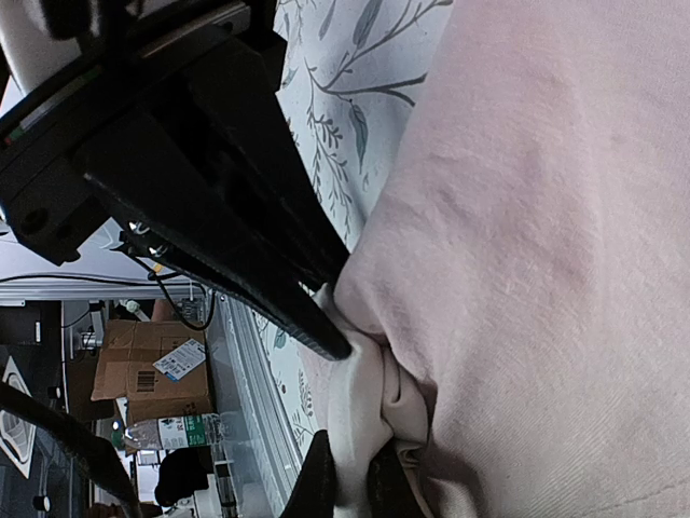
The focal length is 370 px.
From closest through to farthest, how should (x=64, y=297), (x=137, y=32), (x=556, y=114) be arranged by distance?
(x=556, y=114), (x=137, y=32), (x=64, y=297)

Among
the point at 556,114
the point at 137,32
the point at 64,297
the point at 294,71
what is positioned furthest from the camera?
the point at 64,297

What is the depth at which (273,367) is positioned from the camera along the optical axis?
0.23 meters

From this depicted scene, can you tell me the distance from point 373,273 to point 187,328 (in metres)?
0.89

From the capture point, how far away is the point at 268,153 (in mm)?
82

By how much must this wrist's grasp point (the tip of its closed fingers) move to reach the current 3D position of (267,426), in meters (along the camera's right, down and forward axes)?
(-0.061, 0.078, 0.163)

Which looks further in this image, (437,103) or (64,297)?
(64,297)

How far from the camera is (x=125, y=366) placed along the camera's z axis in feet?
2.26

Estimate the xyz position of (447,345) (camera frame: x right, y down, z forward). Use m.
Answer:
(0.020, 0.018, 0.070)

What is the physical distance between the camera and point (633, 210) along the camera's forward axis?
0.127 ft

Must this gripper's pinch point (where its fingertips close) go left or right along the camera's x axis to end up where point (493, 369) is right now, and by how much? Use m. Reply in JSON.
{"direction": "right", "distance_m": 0.025}

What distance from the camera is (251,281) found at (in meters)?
0.08

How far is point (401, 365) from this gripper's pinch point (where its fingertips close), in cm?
3.1

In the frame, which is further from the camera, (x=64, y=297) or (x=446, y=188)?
(x=64, y=297)

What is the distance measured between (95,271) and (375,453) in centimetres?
80.0

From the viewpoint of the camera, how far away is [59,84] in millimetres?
61

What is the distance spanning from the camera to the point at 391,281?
8.3cm

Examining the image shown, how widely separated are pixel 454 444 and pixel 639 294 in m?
0.05

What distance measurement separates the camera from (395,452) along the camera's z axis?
78 millimetres

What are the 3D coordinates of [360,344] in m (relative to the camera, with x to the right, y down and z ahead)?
(0.003, 0.022, 0.088)

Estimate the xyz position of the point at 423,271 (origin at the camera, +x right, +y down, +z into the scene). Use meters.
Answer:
(0.016, 0.003, 0.077)

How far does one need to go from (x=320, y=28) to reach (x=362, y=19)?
0.05 metres

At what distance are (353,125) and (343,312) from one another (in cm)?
6.9

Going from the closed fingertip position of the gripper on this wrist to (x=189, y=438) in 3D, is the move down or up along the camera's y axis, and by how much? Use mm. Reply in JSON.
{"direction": "down", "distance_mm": 298}

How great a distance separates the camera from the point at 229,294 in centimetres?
10.8

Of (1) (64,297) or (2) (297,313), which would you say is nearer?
(2) (297,313)
